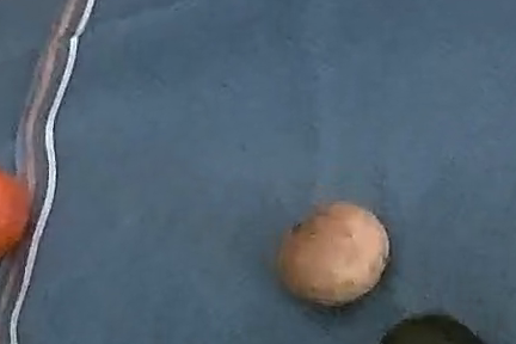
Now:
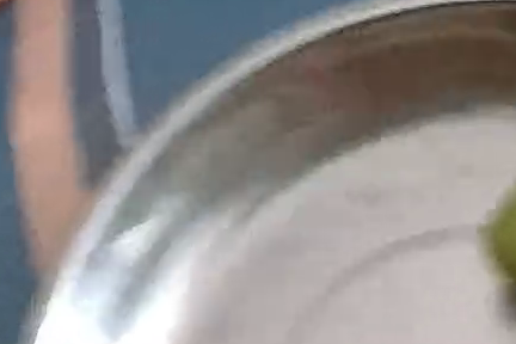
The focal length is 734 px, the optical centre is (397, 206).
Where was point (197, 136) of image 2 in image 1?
out of view
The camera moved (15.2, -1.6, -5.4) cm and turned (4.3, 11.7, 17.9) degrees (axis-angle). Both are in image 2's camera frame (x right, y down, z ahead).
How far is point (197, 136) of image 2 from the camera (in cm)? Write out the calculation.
Match in image 1: out of view, so can't triangulate
Depth by eye ~ 19.8 cm
